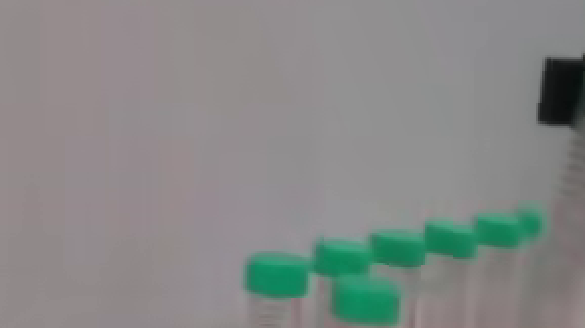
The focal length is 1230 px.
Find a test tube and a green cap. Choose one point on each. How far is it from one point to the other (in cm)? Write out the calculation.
Test tube: at (278, 276), depth ≈ 39.8 cm
Green cap: at (367, 300), depth ≈ 37.4 cm
Offset in the image plane ≈ 2.5 cm
Depth offset = 39.8 - 37.4 = 2.4 cm
Straight-line distance = √(offset in the image plane² + depth offset²) = √(2.5² + 2.4²) = 3.5 cm
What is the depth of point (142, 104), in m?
0.621
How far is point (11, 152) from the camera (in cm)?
56.0
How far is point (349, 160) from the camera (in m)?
0.765
